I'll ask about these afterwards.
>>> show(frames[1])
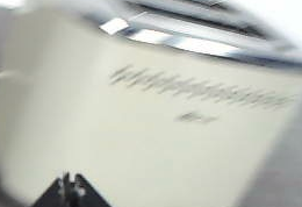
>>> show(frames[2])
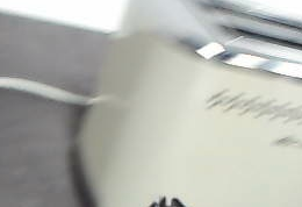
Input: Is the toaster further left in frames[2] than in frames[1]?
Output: No.
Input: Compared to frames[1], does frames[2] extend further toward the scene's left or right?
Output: Left.
